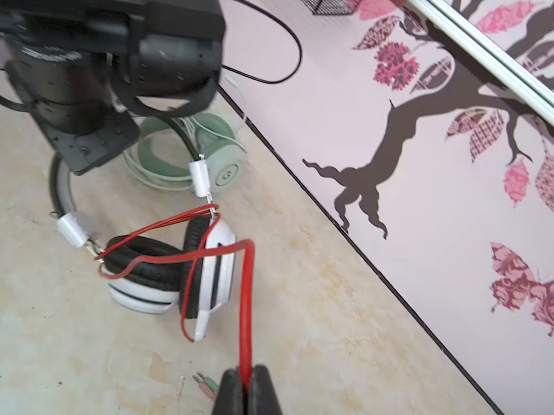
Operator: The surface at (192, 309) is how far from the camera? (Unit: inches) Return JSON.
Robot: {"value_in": 12.8}
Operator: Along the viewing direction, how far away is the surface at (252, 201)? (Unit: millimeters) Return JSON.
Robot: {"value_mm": 703}
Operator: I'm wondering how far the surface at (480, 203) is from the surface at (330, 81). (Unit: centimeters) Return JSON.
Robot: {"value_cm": 37.0}
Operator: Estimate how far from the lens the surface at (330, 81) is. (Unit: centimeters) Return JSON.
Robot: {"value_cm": 74.3}
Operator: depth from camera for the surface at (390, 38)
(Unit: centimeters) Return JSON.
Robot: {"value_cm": 65.1}
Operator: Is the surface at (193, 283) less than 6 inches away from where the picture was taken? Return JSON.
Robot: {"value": false}
